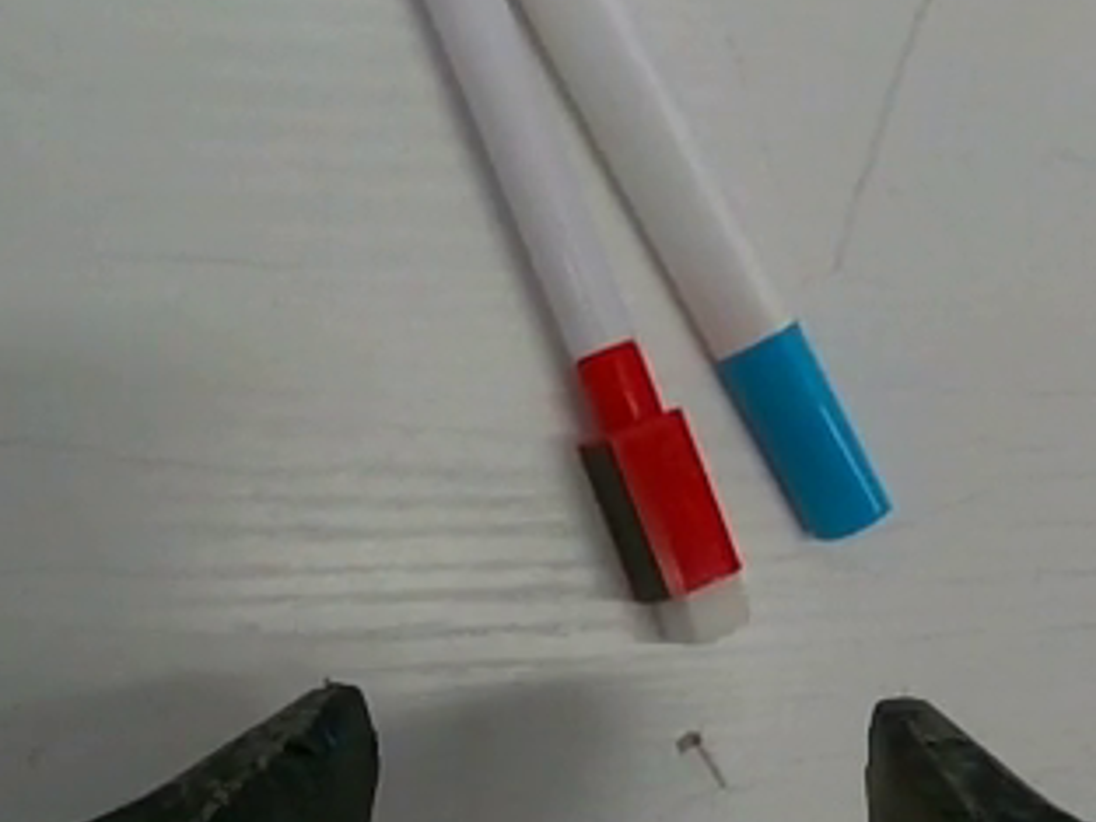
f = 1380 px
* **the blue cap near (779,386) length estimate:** 3.0 cm
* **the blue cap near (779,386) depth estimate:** 19.1 cm
